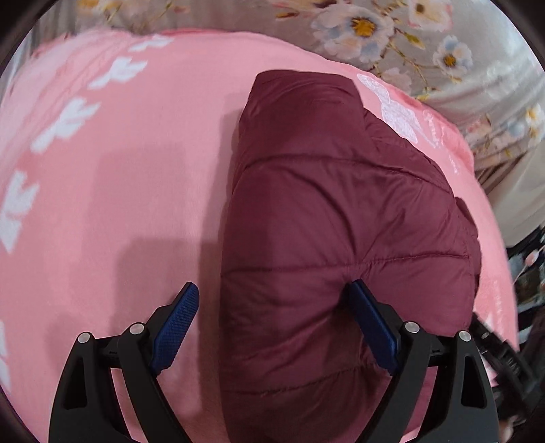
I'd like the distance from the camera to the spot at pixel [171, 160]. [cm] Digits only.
18.2
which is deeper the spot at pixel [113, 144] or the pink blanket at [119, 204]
spot at pixel [113, 144]
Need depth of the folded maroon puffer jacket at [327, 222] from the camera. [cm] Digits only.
11.1
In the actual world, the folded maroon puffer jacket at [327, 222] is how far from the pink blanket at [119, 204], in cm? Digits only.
16.9
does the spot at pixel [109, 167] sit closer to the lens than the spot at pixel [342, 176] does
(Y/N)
N
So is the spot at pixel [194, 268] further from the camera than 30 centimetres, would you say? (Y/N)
N
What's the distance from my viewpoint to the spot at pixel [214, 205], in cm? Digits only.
17.4
